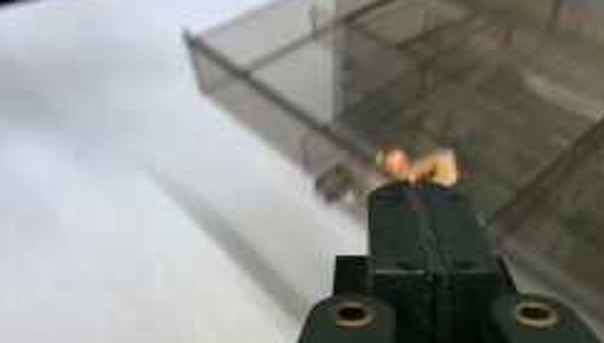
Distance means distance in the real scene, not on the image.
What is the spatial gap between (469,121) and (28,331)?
21.1 centimetres

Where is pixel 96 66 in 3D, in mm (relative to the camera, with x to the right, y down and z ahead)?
(-143, -74, 404)

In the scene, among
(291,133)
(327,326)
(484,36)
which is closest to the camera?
(327,326)

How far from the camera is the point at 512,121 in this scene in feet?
0.755

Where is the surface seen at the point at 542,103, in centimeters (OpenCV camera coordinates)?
(9.9, -2.8, 21.5)

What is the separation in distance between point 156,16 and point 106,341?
30.8 centimetres

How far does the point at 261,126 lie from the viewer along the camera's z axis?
0.221 metres

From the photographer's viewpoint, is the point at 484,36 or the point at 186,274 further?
the point at 186,274

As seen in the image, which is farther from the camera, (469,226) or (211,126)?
(211,126)

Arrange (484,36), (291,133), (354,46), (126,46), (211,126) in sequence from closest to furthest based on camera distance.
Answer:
(291,133) → (484,36) → (354,46) → (211,126) → (126,46)

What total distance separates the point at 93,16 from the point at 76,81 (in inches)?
3.98

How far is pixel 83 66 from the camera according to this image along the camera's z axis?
405mm

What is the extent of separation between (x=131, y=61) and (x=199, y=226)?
0.595ft

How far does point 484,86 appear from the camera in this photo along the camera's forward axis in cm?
23.5

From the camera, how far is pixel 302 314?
9.23 inches

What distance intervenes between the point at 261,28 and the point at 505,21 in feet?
0.354

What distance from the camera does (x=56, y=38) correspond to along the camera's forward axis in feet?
1.429

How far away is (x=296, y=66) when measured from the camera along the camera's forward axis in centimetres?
27.9

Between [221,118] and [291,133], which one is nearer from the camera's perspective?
[291,133]

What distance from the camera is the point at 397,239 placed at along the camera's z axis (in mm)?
84

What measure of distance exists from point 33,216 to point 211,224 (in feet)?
0.293

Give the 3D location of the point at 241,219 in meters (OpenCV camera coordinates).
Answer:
(-0.029, 0.024, 0.280)

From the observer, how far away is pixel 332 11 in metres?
0.280
